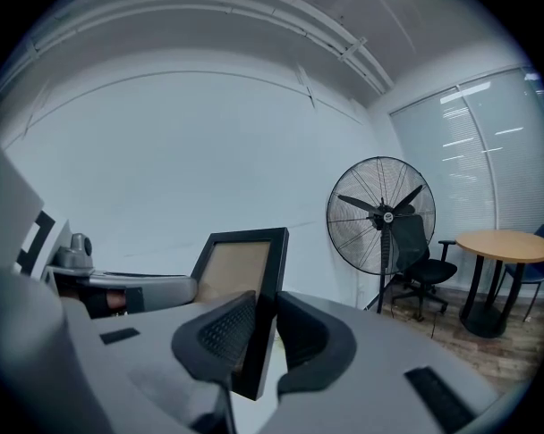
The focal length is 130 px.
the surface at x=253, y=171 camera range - 652 millimetres.
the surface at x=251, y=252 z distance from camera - 130 millimetres.
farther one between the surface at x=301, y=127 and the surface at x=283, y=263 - The surface at x=301, y=127.
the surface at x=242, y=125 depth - 645 millimetres.
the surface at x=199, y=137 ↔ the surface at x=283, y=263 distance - 694 millimetres.
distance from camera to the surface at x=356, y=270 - 973 millimetres.
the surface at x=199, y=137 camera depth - 543 millimetres.
